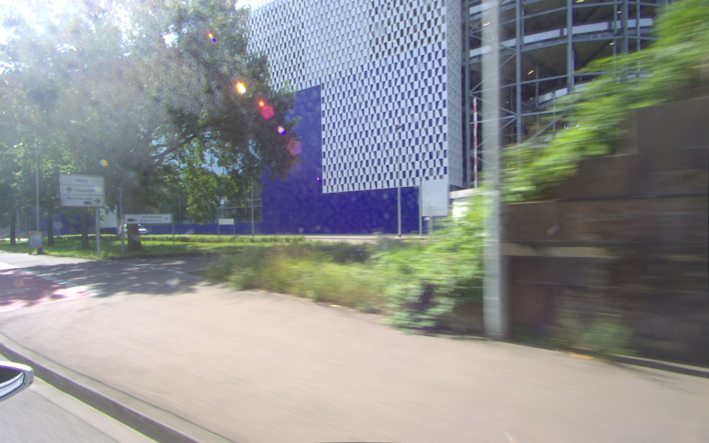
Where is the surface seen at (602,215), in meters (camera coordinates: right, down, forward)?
(2.58, -0.13, 3.77)

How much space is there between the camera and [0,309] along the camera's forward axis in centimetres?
690

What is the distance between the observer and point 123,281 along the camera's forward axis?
9617 millimetres

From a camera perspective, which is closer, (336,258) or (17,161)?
(336,258)

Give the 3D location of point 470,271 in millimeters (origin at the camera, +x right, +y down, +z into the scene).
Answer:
(1405, 508, 4411)

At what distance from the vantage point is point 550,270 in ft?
13.0

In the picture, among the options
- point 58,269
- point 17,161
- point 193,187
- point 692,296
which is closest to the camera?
point 692,296

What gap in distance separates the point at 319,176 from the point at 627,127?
39.4 metres

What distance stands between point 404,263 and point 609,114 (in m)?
3.89

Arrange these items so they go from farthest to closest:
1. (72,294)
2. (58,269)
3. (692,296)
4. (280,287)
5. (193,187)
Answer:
(193,187) → (58,269) → (72,294) → (280,287) → (692,296)

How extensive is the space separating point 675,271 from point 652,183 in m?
0.83

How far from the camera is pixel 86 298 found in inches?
299

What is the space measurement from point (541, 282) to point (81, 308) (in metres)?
7.47

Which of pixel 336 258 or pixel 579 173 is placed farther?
pixel 336 258

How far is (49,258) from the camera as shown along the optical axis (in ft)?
54.5

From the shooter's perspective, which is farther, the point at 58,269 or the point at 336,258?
the point at 58,269

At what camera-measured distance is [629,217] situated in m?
3.66

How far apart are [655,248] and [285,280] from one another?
19.1 feet

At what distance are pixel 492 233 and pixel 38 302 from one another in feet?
28.7

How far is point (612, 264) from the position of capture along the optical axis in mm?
3675

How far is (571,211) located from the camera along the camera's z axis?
394 centimetres

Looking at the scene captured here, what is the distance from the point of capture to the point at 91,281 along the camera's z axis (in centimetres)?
987

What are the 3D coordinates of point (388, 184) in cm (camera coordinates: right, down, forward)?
(351, -441, 3763)
